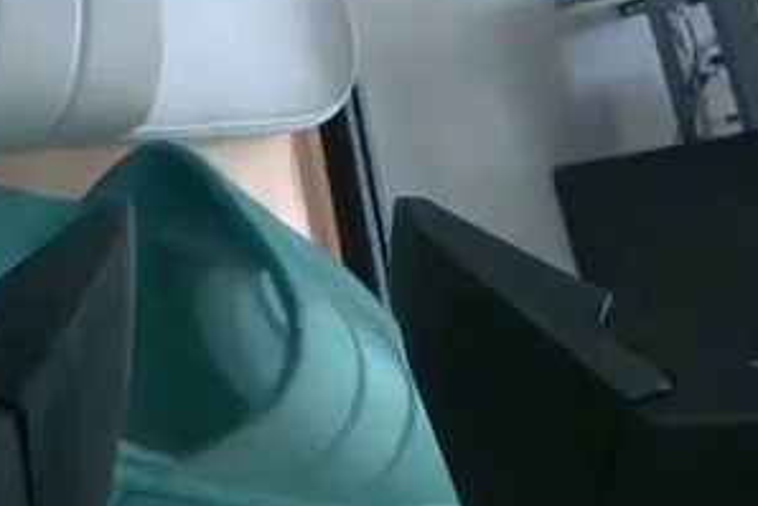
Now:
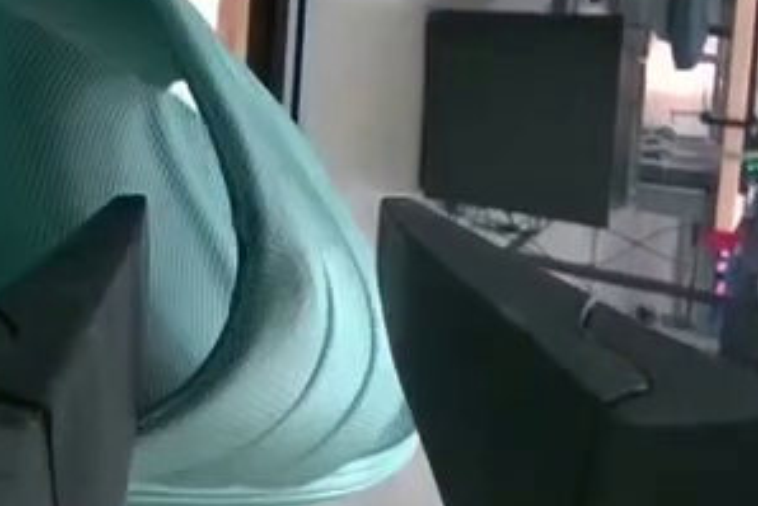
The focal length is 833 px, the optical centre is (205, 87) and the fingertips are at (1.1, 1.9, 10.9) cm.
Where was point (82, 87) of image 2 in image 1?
[204, 280]
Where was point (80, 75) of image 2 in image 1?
[200, 271]
